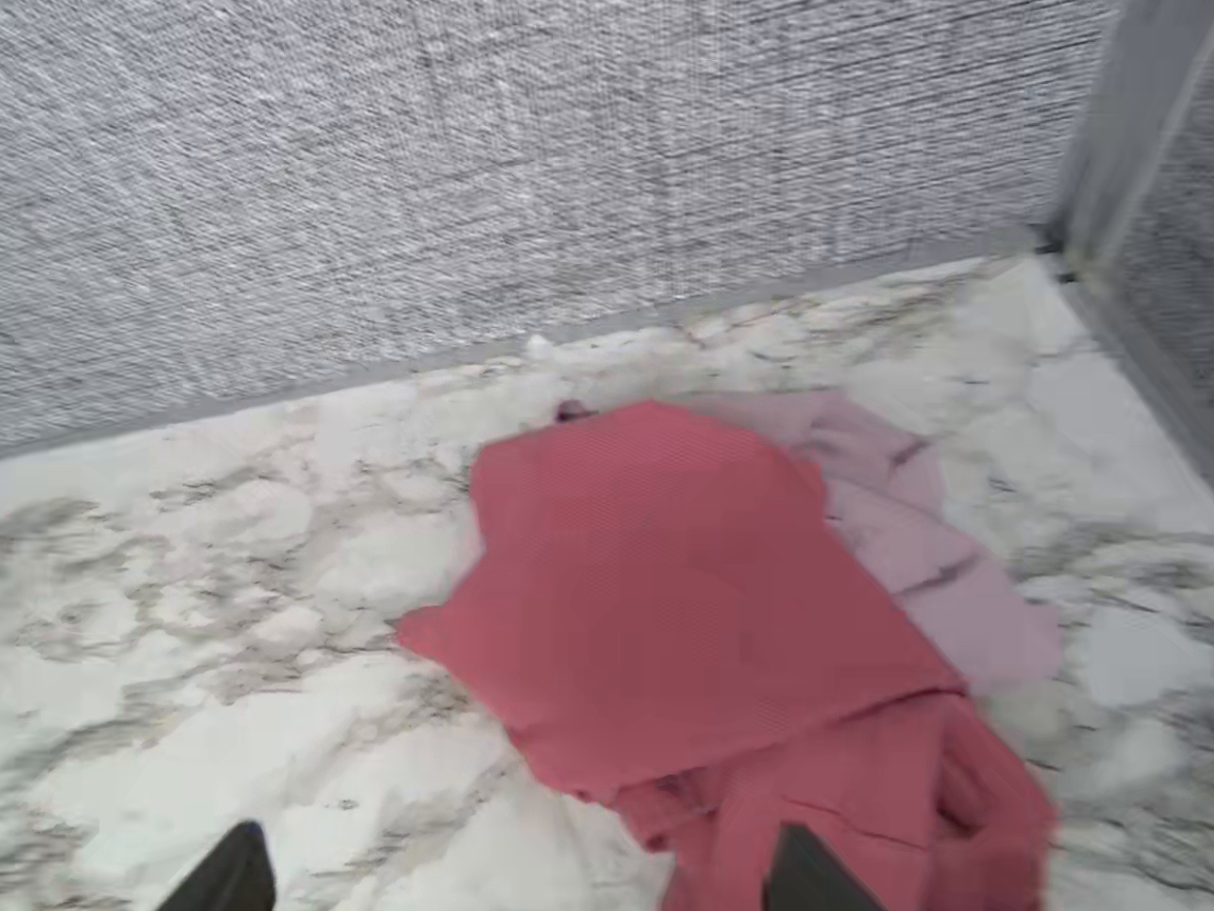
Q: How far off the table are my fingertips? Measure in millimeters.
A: 245 millimeters
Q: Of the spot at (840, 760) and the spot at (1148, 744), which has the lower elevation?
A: The spot at (1148, 744)
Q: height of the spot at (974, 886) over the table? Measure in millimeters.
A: 17 millimeters
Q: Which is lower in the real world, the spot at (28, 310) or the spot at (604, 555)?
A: The spot at (28, 310)
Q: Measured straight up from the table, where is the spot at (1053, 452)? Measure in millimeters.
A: 0 millimeters
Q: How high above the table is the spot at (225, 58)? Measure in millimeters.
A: 203 millimeters
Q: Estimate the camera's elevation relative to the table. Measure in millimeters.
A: 348 millimeters
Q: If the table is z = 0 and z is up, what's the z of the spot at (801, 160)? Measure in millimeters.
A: 64 millimeters
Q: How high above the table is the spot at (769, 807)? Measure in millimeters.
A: 61 millimeters
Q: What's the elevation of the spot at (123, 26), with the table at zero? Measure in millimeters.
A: 230 millimeters
